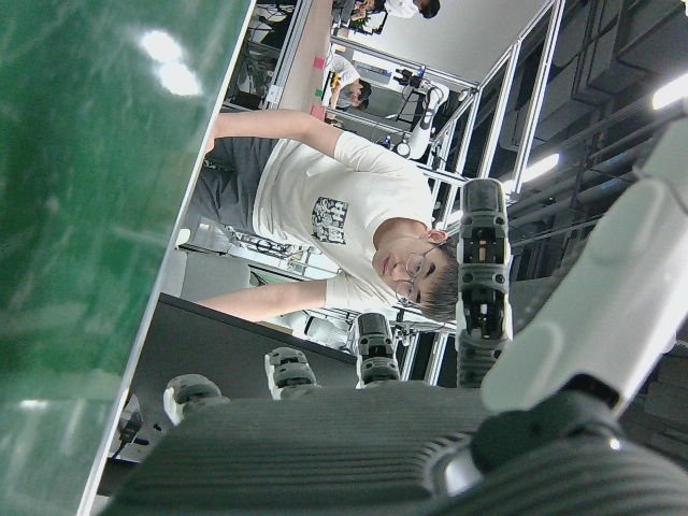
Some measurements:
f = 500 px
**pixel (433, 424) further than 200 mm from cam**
Nope.

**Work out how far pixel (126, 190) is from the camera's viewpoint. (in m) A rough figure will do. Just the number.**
0.15

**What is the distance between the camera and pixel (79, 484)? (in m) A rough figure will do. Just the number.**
0.18

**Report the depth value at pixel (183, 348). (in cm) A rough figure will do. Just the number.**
49

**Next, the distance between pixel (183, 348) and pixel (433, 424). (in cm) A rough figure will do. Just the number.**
43

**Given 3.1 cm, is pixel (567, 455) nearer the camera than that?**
Nope.

